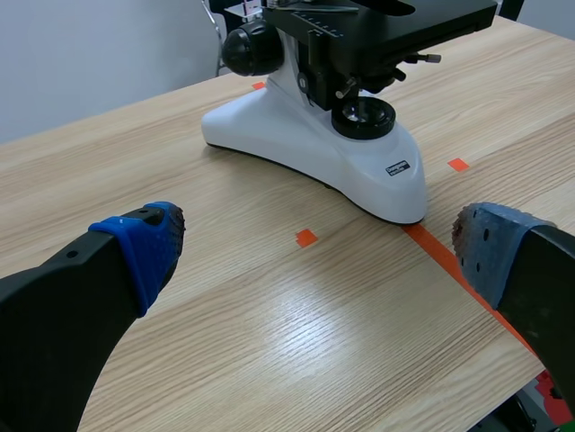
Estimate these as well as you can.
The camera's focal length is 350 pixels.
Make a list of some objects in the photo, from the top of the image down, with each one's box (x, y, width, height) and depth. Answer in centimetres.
- black and white microscope: [202, 0, 294, 224], 37.3 cm
- orange tape piece: [447, 158, 22, 14], 42.3 cm
- orange tape piece: [402, 224, 134, 132], 35.1 cm
- orange tape piece: [296, 229, 22, 19], 36.2 cm

